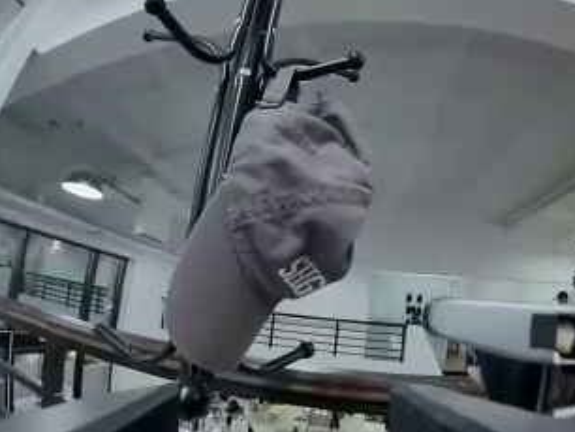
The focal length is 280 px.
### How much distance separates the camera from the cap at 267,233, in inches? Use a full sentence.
The z-distance from the camera to the cap at 267,233 is 7.6 in.

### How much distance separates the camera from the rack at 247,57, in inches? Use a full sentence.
The z-distance from the camera to the rack at 247,57 is 11.1 in.

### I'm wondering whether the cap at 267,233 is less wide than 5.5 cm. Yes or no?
No

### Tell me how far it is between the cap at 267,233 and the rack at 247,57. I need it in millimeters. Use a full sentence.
The distance of the cap at 267,233 from the rack at 247,57 is about 228 mm.

